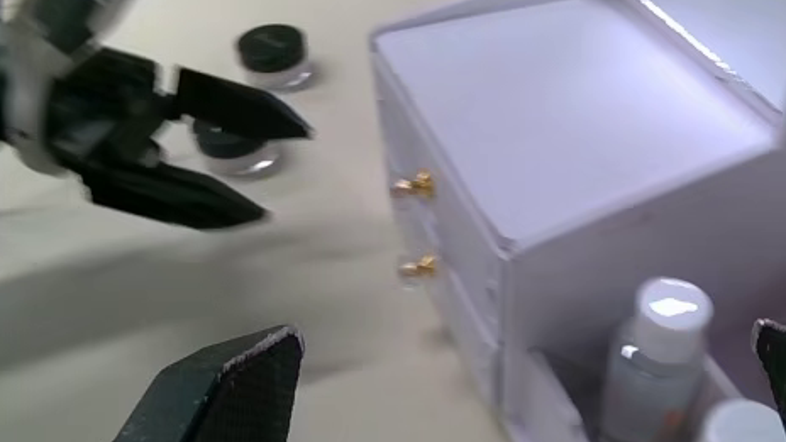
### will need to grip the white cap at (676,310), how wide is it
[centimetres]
2.2 cm.

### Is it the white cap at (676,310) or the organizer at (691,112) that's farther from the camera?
The organizer.

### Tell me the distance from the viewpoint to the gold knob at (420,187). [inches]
11.2 in.

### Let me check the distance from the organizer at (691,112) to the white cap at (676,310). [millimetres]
101 mm.

